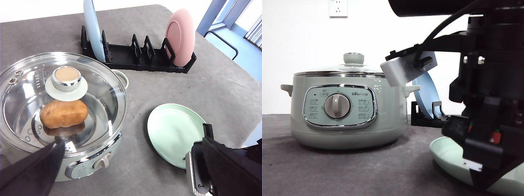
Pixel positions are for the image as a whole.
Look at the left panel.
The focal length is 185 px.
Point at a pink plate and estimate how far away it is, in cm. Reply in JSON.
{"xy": [181, 36], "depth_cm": 61.6}
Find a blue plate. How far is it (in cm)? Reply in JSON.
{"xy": [93, 28], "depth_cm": 50.3}
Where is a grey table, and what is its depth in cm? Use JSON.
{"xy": [229, 81], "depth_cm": 80.2}
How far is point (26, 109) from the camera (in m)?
0.39
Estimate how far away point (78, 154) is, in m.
0.30
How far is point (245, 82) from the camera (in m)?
0.83
